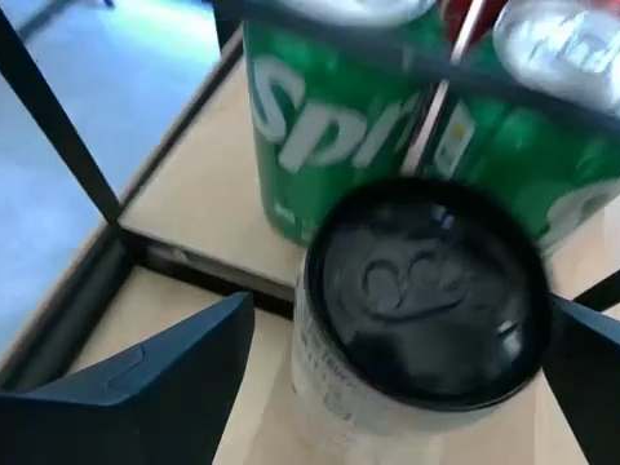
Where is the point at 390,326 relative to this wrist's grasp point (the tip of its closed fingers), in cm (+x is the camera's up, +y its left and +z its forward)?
(-0.1, 0.2, -1.5)

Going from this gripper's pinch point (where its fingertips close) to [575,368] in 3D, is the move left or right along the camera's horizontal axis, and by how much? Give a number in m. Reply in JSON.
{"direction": "right", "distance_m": 0.035}

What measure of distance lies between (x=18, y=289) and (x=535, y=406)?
118.2 centimetres

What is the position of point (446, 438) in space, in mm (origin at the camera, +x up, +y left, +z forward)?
(-106, -70, 208)

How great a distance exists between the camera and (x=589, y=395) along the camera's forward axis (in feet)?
0.25

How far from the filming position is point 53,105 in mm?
154

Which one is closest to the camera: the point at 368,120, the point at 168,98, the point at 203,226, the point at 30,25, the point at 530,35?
the point at 530,35

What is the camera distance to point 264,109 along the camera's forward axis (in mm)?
142

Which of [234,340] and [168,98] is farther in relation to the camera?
[168,98]

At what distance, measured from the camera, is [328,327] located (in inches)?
3.62

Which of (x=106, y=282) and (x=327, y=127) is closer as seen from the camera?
(x=327, y=127)

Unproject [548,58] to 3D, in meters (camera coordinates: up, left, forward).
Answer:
(0.046, -0.063, 0.104)

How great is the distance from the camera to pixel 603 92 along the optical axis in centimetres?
9.9

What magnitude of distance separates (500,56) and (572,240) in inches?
8.80

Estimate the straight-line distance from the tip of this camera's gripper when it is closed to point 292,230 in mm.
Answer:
95

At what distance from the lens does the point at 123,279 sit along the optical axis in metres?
0.24

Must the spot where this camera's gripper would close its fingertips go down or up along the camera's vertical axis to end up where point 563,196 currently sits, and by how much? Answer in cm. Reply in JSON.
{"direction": "up", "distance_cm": 3.0}

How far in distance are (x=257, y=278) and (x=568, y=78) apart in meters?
0.15

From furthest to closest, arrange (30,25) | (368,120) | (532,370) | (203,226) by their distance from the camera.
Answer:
(30,25) → (203,226) → (368,120) → (532,370)

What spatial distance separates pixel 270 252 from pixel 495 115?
128 millimetres

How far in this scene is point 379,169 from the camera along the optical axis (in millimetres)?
153

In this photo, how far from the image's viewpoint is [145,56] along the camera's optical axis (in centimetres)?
159.6

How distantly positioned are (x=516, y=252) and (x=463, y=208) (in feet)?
0.06

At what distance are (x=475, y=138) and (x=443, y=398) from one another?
0.240ft

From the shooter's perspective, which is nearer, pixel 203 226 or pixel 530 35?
pixel 530 35

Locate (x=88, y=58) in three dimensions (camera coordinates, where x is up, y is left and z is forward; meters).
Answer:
(0.626, 0.793, 1.583)

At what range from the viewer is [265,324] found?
0.776 ft
